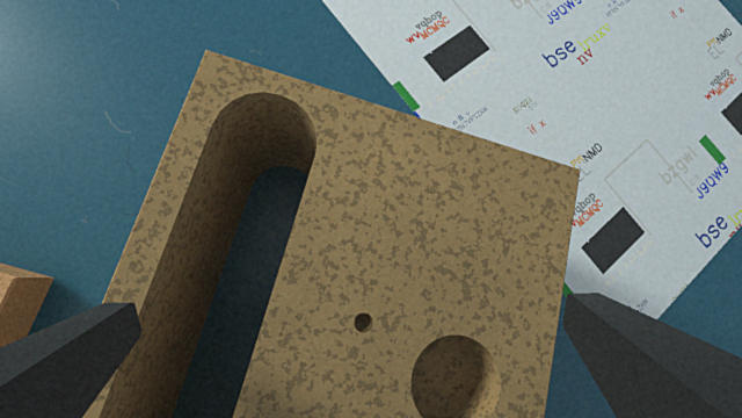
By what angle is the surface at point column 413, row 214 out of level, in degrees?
0

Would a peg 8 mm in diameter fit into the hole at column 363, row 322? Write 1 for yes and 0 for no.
0

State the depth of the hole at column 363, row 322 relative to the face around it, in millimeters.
5

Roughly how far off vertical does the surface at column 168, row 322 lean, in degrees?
0

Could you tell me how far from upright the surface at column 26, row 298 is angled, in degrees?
0

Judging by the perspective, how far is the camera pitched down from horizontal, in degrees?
76

